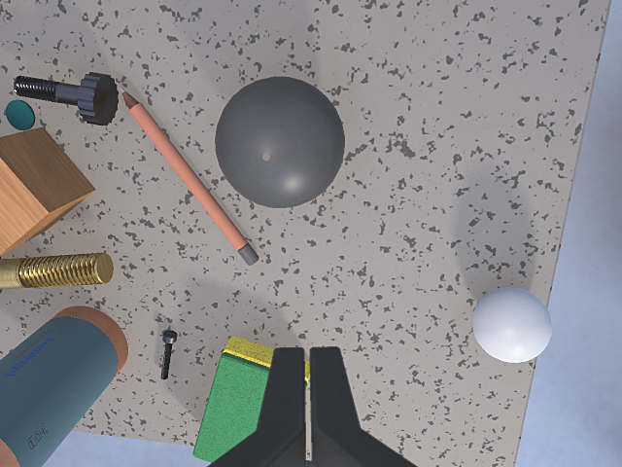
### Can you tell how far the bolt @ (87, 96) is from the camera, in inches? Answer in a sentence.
In this image, the depth of the bolt @ (87, 96) is roughly 10.8 inches.

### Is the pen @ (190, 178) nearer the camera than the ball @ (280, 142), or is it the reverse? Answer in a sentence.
Looking at the pen @ (190, 178) and the ball @ (280, 142), the camera sits closer to the ball.

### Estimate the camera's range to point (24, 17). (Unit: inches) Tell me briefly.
The photo places point (24, 17) at a depth of 11.5 inches.

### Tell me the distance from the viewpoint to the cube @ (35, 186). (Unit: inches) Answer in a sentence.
In this image, the depth of the cube @ (35, 186) is roughly 11.0 inches.

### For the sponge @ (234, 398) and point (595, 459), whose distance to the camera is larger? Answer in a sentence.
Of the sponge @ (234, 398) and point (595, 459), the camera is farther from point (595, 459).

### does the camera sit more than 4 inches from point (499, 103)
yep

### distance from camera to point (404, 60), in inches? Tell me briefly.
Measured from the camera, point (404, 60) is 10.7 inches away.

